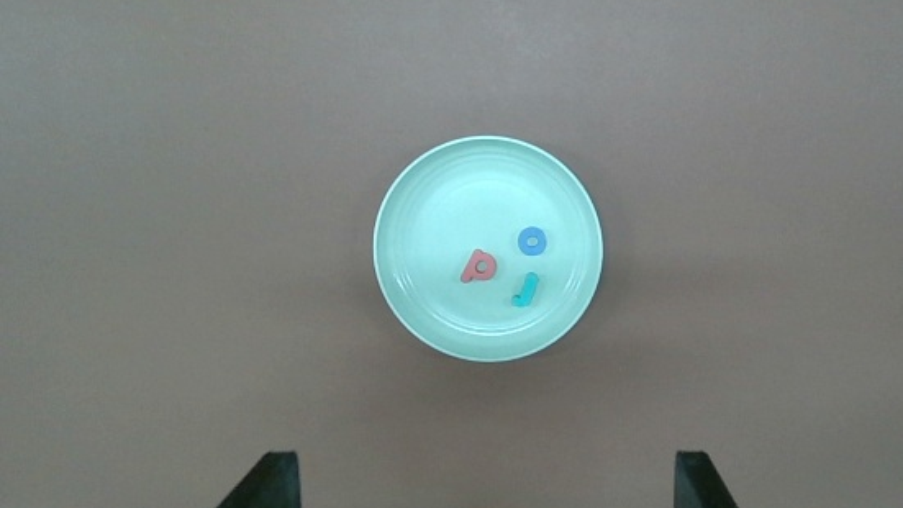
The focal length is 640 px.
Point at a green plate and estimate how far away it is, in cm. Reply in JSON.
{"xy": [489, 251], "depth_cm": 56.9}
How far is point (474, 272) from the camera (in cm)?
56.8
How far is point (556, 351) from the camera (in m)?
0.587
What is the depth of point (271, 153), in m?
0.562
